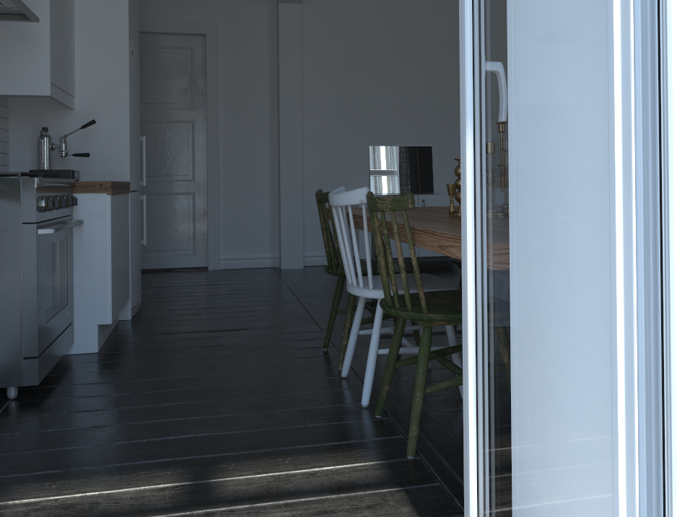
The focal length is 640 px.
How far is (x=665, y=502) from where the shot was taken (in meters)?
0.83

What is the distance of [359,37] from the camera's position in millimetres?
6460

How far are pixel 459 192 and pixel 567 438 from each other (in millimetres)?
12498

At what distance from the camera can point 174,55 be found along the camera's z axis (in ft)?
20.2

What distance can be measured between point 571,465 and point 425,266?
9.09 metres

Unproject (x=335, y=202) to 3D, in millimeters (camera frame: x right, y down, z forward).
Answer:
(-39, -225, 2533)

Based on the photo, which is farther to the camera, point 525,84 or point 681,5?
point 525,84

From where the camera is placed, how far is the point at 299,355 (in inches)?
128

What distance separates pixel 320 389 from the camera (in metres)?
2.73

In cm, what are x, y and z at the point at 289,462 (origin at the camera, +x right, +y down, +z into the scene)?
(-17, 62, 205)

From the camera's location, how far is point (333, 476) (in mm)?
1945

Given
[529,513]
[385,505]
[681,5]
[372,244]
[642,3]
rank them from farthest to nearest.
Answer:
[529,513] → [372,244] → [385,505] → [642,3] → [681,5]

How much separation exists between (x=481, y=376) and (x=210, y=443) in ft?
15.9

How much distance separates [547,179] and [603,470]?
6255mm

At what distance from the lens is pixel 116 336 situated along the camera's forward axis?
3.70 m

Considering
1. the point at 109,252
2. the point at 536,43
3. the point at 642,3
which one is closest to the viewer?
the point at 642,3

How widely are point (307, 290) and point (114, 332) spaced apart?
1690 millimetres

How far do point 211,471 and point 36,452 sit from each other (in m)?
0.61

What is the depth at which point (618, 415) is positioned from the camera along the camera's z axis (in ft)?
2.78

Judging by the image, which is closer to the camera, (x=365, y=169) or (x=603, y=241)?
(x=365, y=169)

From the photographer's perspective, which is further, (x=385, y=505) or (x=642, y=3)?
(x=385, y=505)

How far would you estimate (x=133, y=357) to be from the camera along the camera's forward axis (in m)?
3.27

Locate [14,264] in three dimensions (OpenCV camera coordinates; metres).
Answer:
(-1.31, 0.02, 2.56)
